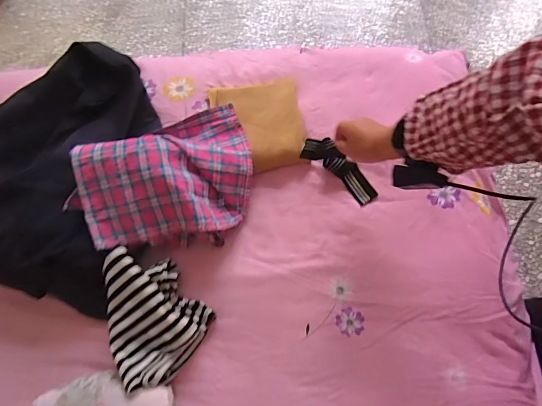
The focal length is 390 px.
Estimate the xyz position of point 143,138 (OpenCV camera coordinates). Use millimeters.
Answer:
(-216, -109, 654)

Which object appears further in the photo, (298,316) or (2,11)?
(2,11)

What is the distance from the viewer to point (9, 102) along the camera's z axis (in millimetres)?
728

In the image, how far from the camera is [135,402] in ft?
1.90

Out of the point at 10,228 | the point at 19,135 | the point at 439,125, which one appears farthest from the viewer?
the point at 19,135

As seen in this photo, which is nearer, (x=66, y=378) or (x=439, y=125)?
(x=439, y=125)

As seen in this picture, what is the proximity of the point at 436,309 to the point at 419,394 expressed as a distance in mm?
135

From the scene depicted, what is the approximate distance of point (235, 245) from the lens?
70.7 cm

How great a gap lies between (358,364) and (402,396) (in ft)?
0.26

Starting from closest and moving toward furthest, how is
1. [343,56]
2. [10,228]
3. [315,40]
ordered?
[10,228] < [343,56] < [315,40]

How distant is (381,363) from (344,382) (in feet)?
0.22

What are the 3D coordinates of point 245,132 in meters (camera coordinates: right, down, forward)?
(-0.049, -0.136, 0.746)

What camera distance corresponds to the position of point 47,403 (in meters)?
0.60

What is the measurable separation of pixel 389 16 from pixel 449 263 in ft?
3.88

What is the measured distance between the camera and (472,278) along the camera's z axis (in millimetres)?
646

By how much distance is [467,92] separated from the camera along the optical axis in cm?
38.2

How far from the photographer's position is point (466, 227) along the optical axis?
2.217ft

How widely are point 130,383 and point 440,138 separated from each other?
1.801ft

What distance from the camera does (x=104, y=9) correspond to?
1595mm

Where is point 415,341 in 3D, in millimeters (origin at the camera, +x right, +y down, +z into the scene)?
(235, 226, 627)

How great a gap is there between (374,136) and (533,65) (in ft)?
0.81

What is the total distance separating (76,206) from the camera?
66.8 centimetres

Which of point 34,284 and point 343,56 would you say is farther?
point 343,56
